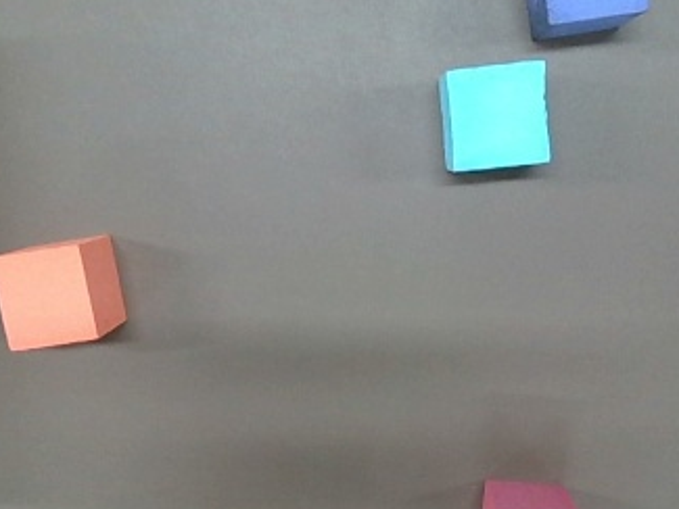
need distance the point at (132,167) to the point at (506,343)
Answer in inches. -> 11.2 inches
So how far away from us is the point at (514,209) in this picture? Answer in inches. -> 21.7 inches
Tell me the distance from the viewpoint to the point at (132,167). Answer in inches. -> 22.2 inches
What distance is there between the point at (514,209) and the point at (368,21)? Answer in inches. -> 6.2 inches
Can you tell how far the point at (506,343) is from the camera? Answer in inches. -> 22.1 inches
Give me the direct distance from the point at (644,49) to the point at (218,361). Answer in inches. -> 14.1 inches
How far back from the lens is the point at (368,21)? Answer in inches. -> 21.4 inches
